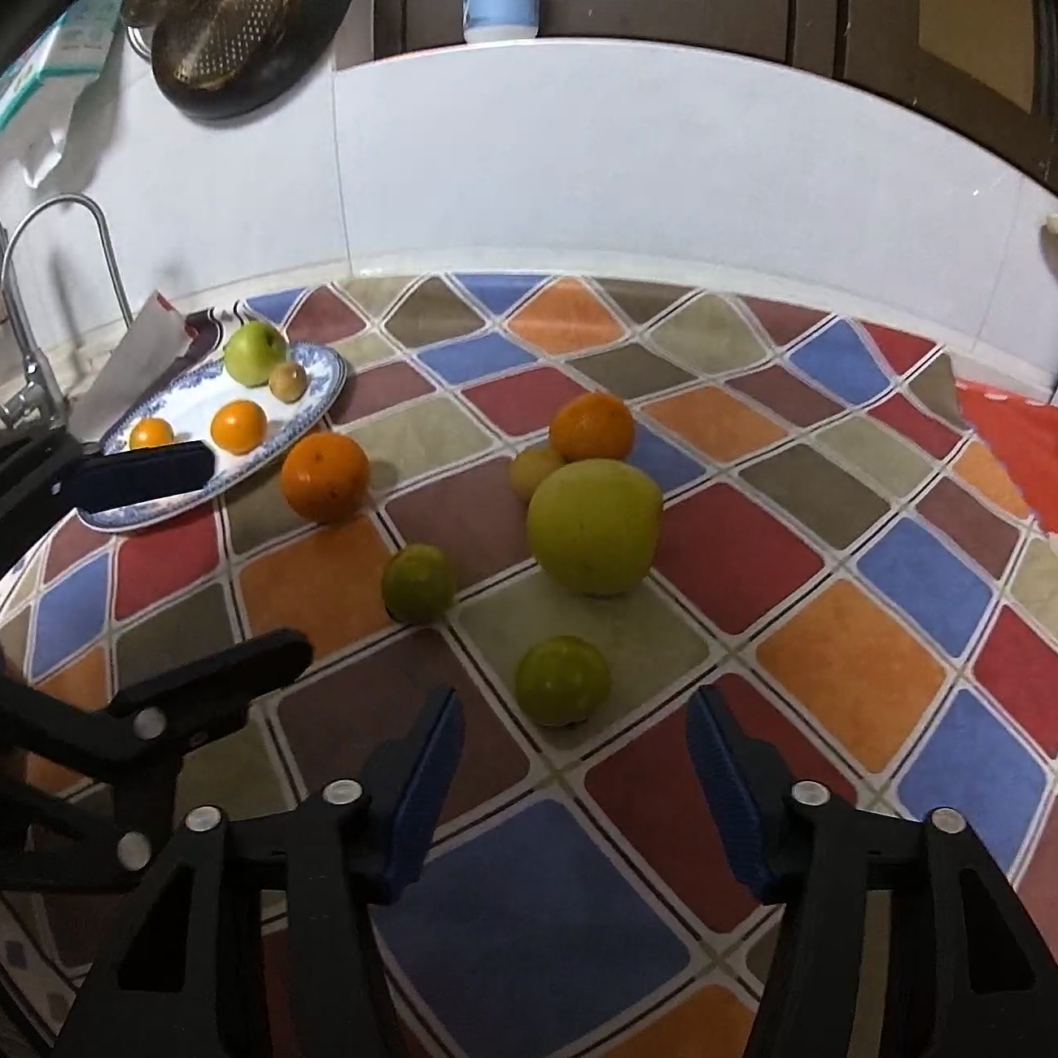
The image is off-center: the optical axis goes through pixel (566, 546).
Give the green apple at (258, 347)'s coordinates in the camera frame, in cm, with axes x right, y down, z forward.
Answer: (-22.7, -15.3, 28.4)
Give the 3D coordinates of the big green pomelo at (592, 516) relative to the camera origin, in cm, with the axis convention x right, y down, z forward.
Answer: (0.6, -1.4, 16.2)
